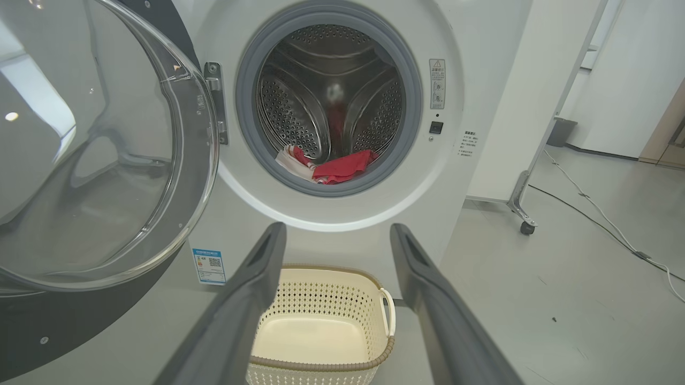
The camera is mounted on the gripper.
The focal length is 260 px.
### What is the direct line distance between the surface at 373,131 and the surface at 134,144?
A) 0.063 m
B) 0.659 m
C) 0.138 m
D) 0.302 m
B) 0.659 m

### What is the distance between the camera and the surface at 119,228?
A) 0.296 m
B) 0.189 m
A) 0.296 m

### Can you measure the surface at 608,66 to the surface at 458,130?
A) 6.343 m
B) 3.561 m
B) 3.561 m

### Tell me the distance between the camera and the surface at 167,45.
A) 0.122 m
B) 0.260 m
B) 0.260 m

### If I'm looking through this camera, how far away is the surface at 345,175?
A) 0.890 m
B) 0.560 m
B) 0.560 m

